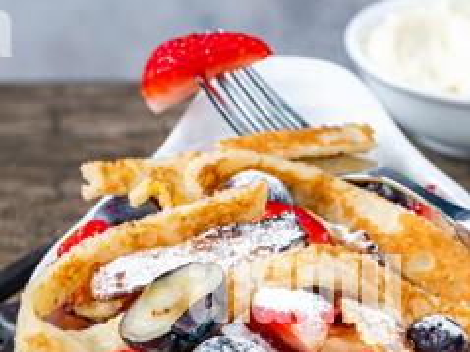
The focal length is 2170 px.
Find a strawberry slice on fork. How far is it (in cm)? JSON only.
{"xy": [195, 63], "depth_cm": 58.6}
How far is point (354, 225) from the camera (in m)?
0.533
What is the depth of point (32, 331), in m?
0.480
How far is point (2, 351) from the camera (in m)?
0.571
